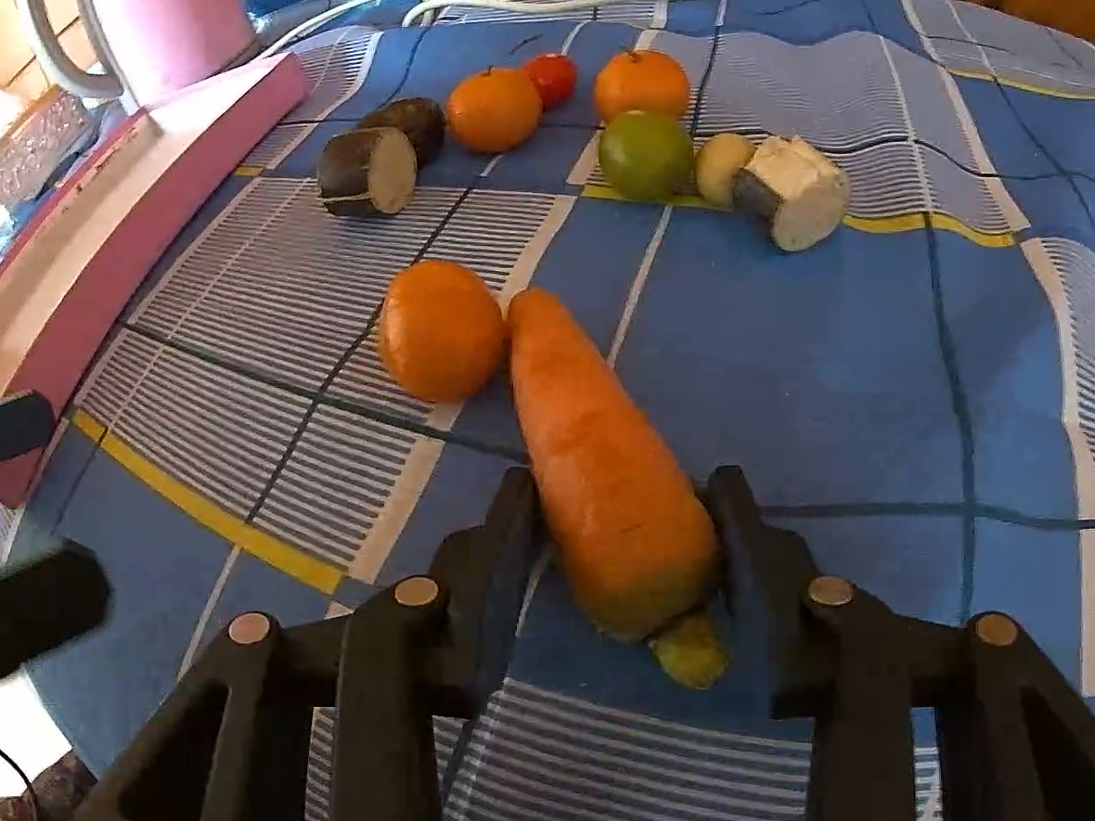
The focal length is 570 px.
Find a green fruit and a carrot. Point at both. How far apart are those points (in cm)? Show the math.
Green fruit: at (643, 145), depth ≈ 18.3 cm
Carrot: at (627, 522), depth ≈ 9.5 cm
Gap across the image ≈ 9.5 cm
Depth gap = 18.3 - 9.5 = 8.8 cm
Straight-line distance = sqrt(gap across the image^2 + depth gap^2) = sqrt(9.5^2 + 8.8^2) = 12.9 cm
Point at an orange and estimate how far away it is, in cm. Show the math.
Location: (442, 329)
Edge pixels: (442, 262), (442, 402)
Apparent size = 402 - 262 = 140 px
Real size ≈ 3.6 cm
Distance from the camera = focal length * real size / apparent size = 570 * 3.6 / 140 = 14.7 cm
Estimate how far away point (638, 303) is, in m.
0.17
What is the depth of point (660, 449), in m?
0.11
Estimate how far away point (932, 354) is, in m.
0.14
